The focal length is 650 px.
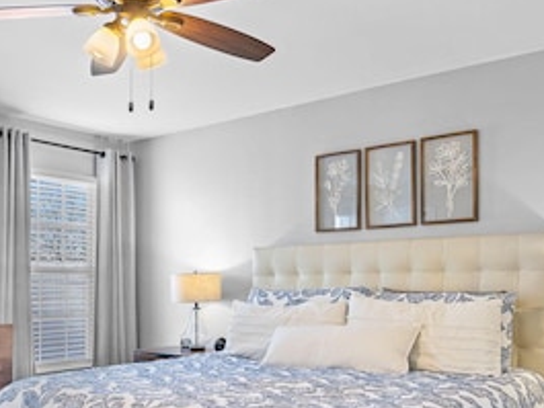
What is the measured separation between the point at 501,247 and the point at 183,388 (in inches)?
84.0

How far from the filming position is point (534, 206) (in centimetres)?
402

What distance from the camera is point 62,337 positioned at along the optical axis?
5.28 metres

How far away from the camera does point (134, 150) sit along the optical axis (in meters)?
6.03

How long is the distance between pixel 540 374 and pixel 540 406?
38cm

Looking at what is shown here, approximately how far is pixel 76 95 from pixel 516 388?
3324 mm

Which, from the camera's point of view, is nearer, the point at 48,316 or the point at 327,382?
the point at 327,382

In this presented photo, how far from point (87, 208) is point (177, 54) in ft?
7.43

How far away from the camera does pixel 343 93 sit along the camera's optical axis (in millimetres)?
4784

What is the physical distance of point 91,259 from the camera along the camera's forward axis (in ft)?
18.3

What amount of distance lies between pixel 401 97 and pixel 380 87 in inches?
6.8

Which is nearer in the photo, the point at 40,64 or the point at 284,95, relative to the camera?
the point at 40,64

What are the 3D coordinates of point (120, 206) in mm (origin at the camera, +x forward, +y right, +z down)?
(5763, -1375, 23)

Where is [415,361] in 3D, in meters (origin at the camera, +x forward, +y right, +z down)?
(3.53, 0.75, 0.85)

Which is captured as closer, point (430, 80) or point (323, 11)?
point (323, 11)

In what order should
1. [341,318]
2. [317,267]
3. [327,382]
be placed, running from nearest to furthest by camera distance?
1. [327,382]
2. [341,318]
3. [317,267]

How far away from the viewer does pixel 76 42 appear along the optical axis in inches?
143

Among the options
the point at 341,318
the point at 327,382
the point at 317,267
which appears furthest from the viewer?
the point at 317,267

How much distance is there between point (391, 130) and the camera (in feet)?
15.0

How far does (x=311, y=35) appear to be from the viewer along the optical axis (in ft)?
12.1

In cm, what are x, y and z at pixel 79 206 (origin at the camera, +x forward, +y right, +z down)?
(558, -170, 2)

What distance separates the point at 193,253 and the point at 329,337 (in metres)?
2.22

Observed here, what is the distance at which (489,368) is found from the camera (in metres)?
3.39
